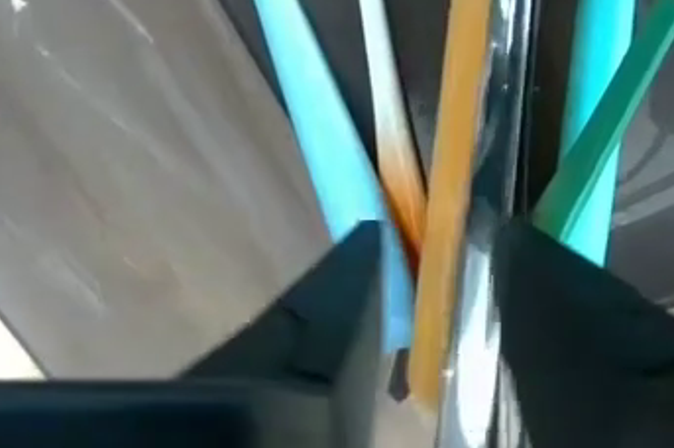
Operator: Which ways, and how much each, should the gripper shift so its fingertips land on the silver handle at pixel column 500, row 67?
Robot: 1.1 centimeters right; 2.7 centimeters up; 1.3 centimeters forward.
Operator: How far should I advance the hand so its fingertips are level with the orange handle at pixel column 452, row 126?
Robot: Roughly 1.2 centimeters.
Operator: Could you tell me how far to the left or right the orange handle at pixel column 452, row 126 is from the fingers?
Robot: 0.3 centimeters right.
